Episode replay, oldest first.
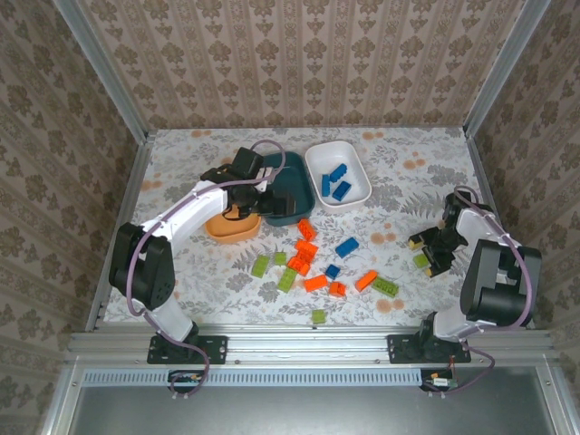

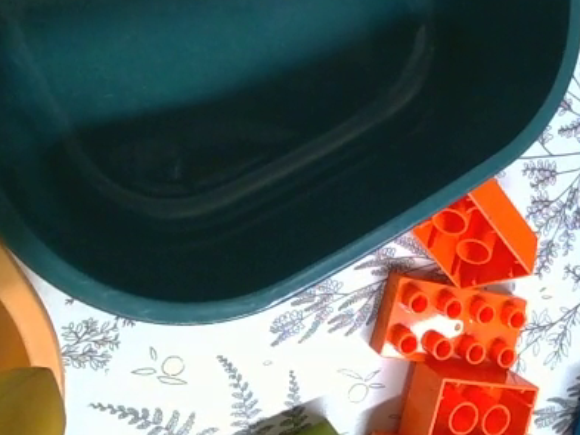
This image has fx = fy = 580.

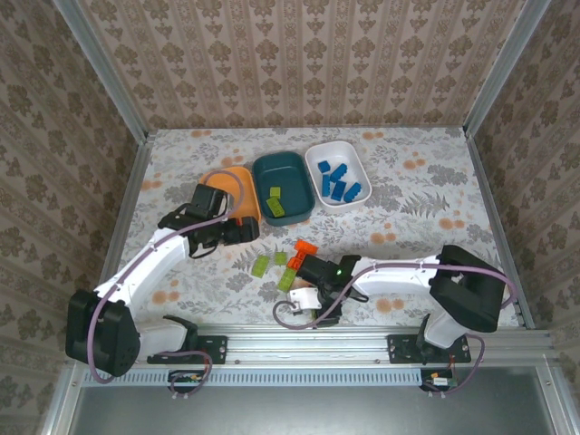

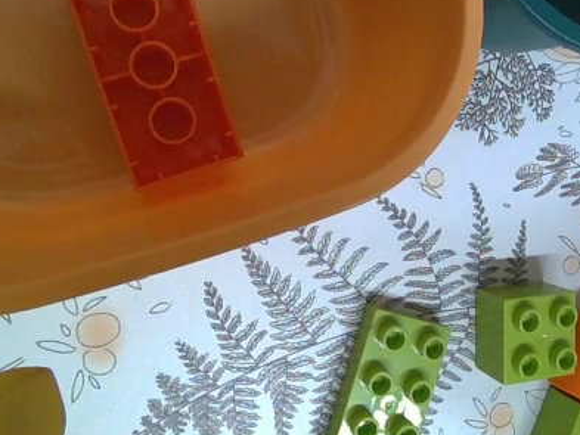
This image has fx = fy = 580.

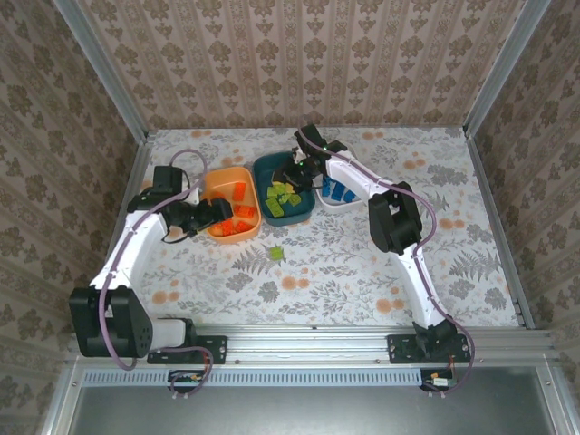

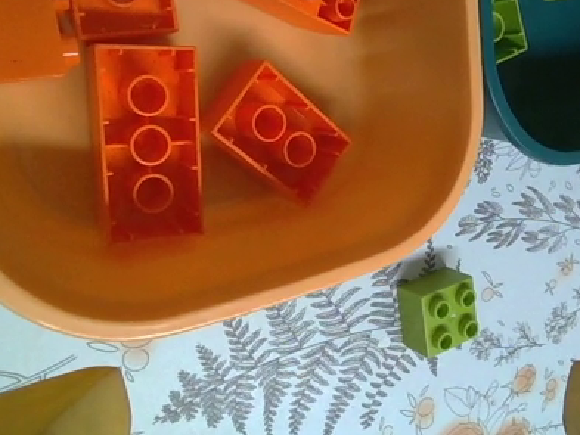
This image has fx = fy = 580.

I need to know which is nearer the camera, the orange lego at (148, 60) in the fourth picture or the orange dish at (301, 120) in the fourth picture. the orange lego
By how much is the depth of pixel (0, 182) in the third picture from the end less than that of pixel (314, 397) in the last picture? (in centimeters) 9.3 centimeters
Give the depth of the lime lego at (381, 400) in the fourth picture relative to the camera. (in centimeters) ~20.3 centimeters
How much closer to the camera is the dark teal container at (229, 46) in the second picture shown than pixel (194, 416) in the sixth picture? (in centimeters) 5.2 centimeters
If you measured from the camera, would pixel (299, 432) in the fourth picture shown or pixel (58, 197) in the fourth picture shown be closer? pixel (58, 197) in the fourth picture shown
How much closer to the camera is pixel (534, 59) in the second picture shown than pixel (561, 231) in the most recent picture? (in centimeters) 15.8 centimeters
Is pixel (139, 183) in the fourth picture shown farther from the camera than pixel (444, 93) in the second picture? no
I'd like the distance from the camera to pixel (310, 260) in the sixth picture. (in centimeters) ~18.7 centimeters
